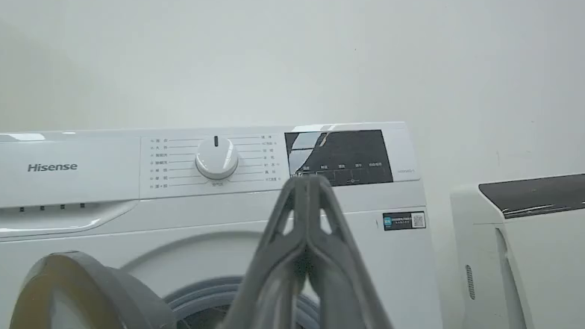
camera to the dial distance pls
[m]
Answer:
I'd estimate 0.477 meters.
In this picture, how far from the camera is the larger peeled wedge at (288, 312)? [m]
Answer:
I can't see the larger peeled wedge here.
